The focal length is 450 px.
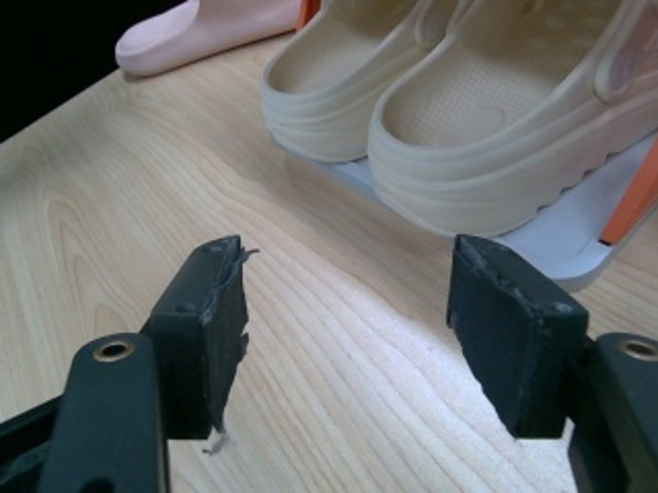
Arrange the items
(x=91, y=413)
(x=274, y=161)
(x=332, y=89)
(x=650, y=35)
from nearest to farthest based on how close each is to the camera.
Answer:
(x=91, y=413), (x=650, y=35), (x=332, y=89), (x=274, y=161)

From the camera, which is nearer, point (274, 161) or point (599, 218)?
point (599, 218)

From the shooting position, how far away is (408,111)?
22.6 cm

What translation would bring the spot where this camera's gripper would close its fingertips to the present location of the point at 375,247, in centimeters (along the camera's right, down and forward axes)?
(2.1, -0.6, 13.4)

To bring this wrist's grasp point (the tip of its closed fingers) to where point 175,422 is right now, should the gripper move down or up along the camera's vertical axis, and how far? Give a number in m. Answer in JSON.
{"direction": "down", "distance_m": 0.024}

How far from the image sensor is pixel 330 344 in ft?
0.71

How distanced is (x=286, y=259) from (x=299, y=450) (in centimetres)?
10.6

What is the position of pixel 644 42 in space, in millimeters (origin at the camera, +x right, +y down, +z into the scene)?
(128, -83, 185)

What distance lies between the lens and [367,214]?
263mm

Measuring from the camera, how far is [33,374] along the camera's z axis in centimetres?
25.7

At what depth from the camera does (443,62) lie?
0.23 meters

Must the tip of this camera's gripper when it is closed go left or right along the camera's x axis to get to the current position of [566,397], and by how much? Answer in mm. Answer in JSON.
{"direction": "right", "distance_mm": 34}

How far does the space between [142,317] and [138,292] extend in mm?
20

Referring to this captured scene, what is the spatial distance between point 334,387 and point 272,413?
0.03 meters

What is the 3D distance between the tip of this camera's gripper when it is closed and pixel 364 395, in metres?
0.10

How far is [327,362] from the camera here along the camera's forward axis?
21.2 centimetres

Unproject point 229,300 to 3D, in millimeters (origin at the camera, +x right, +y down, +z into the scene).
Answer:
(-19, 10, 84)

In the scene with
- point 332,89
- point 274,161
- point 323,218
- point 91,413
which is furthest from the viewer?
point 274,161

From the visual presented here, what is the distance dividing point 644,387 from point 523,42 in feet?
0.78

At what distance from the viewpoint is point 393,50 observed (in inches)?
9.74

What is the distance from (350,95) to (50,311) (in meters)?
0.24

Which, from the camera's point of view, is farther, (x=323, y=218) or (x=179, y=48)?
(x=179, y=48)

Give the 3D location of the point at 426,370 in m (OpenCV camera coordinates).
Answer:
(0.043, 0.054, 0.197)

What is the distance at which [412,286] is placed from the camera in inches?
8.88

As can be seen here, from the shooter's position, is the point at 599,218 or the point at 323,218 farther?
the point at 323,218

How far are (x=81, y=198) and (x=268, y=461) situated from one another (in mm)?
278

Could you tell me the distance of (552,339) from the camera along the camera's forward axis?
7.1 cm
